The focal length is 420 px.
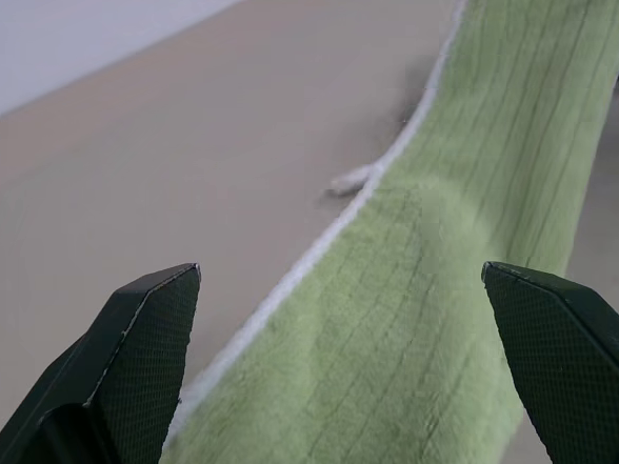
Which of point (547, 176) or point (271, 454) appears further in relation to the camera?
point (547, 176)

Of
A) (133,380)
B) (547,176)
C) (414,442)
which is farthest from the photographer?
(547,176)

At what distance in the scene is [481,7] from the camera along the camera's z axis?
0.24m

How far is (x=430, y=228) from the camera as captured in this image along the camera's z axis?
0.670 ft

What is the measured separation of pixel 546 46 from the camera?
21.6 cm

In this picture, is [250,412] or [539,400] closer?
[539,400]

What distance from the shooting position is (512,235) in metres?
0.20

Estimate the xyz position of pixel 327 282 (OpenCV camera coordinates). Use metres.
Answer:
(0.009, 0.024, 0.199)

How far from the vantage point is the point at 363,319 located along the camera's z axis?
0.582 feet

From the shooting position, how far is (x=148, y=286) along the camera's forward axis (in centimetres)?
7.9

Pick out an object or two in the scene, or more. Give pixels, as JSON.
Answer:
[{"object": "towel", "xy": [441, 303]}]

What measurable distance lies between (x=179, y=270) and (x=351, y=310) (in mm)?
105

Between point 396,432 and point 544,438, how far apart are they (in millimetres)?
69

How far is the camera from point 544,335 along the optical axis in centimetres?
7.7

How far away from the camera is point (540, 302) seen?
79 mm

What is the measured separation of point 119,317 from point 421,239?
0.524ft

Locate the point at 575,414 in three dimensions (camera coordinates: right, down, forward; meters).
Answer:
(0.044, 0.030, 0.068)

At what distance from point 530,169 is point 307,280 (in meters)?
0.12
